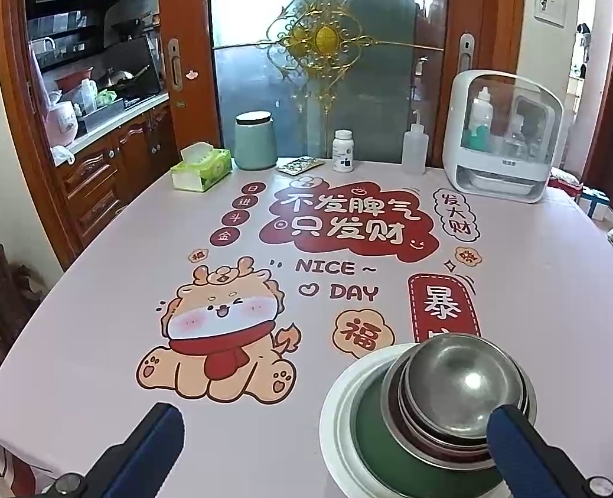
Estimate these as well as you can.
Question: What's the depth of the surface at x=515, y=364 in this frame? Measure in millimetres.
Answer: The depth is 290 millimetres.

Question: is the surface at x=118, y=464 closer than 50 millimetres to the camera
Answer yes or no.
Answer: no

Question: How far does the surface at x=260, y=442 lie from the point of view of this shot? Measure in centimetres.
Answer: Close to 34.0 centimetres.

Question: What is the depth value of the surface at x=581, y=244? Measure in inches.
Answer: Around 25.0 inches.

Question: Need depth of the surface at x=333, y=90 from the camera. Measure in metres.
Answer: Close to 0.905 metres.

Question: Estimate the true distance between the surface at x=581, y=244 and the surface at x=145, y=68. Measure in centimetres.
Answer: Looks like 244.6 centimetres.

